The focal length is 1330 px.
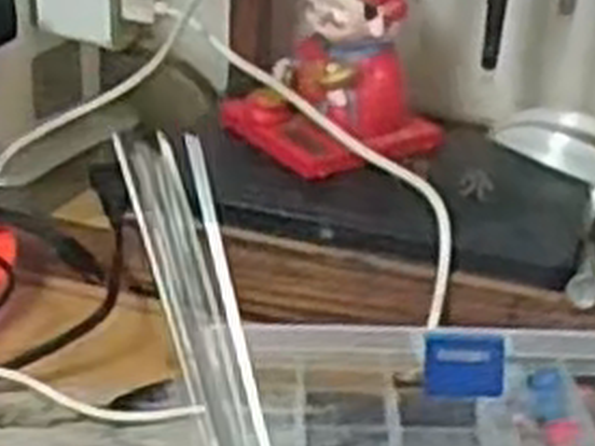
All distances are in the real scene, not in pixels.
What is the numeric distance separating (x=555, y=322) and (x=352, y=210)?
9.3 centimetres

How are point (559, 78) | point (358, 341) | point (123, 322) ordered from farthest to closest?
point (559, 78), point (123, 322), point (358, 341)

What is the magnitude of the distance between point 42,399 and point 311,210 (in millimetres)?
136

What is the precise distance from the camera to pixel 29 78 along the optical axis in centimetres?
61.5

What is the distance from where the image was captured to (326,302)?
535 millimetres

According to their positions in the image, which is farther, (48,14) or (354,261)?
(48,14)

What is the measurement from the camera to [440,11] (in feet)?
2.080

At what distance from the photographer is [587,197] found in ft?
1.919

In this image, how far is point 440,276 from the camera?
0.534 m

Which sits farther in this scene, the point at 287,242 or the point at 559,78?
the point at 559,78

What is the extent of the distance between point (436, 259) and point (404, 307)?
0.023 metres

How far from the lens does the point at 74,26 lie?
0.595 metres

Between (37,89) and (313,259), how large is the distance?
178 millimetres

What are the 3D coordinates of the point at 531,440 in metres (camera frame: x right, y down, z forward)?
(0.082, 0.077, 0.478)

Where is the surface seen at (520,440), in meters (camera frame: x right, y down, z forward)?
(0.079, 0.077, 0.479)

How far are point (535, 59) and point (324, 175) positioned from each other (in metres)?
0.137

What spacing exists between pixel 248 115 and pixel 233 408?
311 mm

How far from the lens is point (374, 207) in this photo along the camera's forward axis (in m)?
0.553

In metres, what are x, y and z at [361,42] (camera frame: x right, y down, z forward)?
(0.027, -0.078, 0.581)

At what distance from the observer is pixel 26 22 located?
601mm

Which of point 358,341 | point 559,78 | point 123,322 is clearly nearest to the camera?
point 358,341

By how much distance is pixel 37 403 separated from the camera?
19.80 inches

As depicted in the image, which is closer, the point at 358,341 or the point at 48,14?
the point at 358,341
